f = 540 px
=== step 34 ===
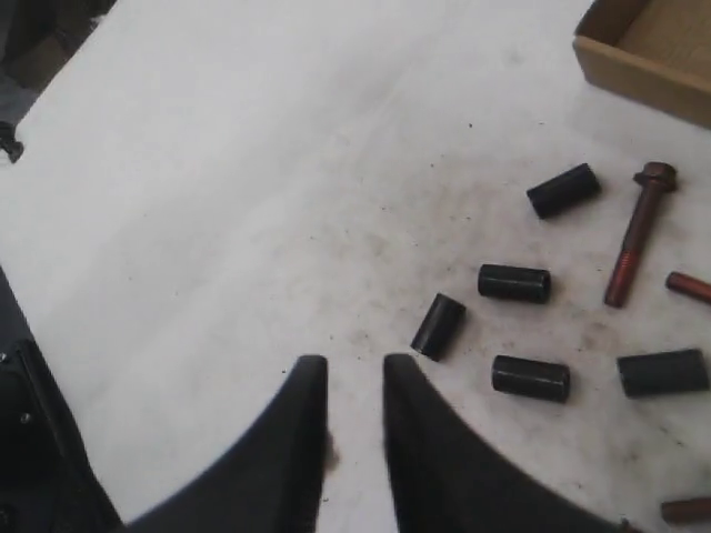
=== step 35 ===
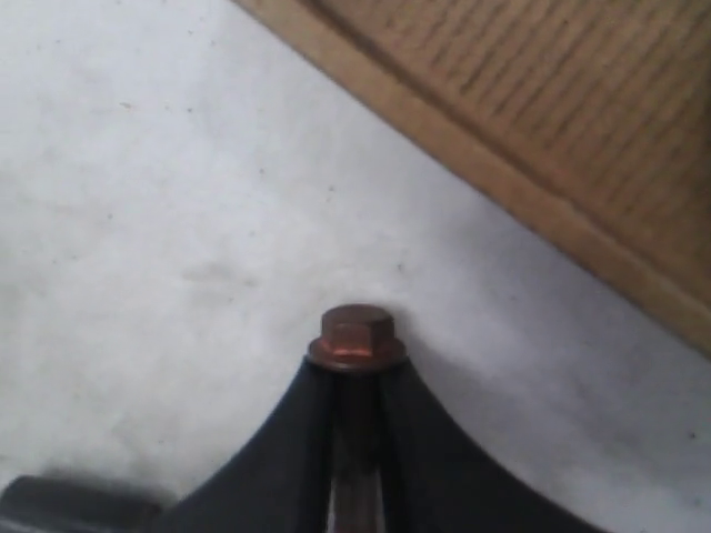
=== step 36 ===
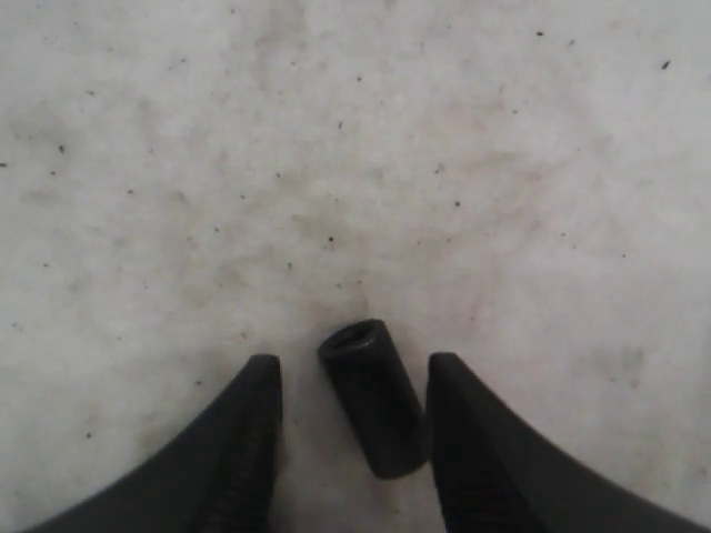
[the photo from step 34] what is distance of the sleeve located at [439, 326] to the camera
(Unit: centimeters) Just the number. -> 29.6
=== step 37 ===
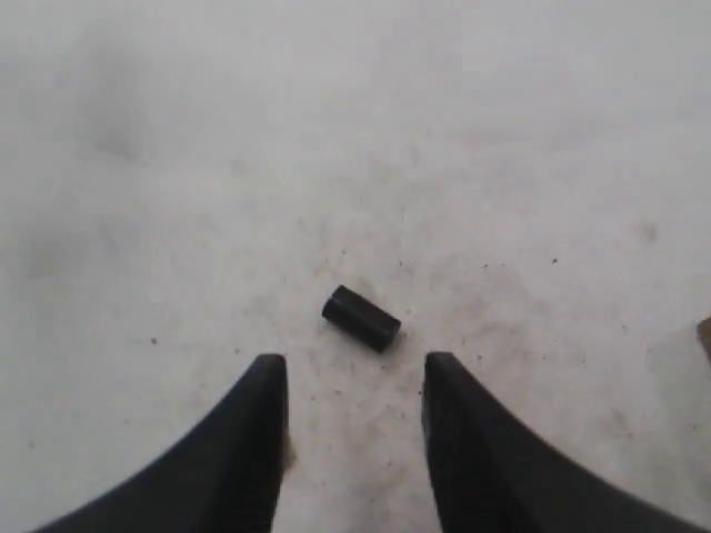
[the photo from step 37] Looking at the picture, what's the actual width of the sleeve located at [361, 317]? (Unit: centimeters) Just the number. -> 1.9
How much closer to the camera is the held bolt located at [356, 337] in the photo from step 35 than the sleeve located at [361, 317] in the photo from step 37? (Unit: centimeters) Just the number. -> 14.8
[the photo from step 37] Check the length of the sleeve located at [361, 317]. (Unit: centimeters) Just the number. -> 3.8
